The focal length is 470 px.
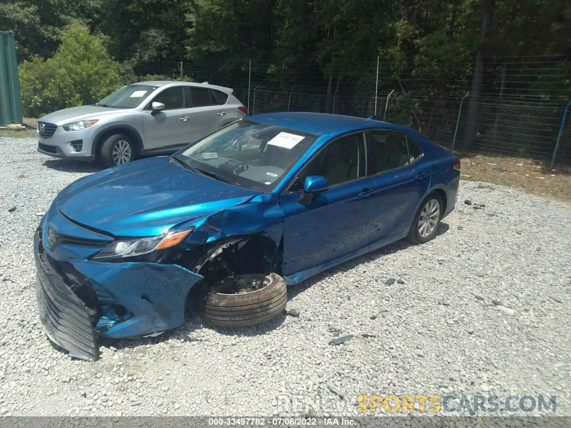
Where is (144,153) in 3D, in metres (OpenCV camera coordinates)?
(-2.87, -1.23, 9.52)

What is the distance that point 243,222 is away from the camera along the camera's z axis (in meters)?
3.86

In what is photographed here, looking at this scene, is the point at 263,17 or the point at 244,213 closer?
the point at 244,213

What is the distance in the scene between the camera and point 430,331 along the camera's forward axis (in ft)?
13.4

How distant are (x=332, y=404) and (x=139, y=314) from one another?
151 cm

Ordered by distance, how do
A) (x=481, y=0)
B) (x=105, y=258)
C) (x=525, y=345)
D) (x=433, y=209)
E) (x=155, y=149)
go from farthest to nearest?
(x=481, y=0) → (x=155, y=149) → (x=433, y=209) → (x=525, y=345) → (x=105, y=258)

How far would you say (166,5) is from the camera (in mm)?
24156

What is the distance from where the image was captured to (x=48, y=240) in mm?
3744

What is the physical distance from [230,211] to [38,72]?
16.7 metres

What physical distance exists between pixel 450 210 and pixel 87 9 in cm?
2871

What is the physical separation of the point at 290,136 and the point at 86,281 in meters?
2.43

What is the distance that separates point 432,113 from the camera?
14867mm

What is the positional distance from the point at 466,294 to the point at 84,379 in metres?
3.62

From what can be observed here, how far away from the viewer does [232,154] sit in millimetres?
4910

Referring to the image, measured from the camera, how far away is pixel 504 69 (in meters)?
13.4

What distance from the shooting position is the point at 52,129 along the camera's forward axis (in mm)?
8766

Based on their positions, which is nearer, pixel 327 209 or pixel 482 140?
pixel 327 209

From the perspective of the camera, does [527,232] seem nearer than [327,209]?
No

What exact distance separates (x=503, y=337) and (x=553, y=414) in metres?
0.92

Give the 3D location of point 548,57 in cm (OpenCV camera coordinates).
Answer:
(687, -409, 1223)

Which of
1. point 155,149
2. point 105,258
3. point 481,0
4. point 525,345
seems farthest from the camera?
point 481,0

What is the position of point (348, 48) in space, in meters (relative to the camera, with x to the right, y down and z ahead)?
(2.23, -5.89, 16.69)

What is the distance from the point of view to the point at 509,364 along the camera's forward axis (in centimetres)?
371
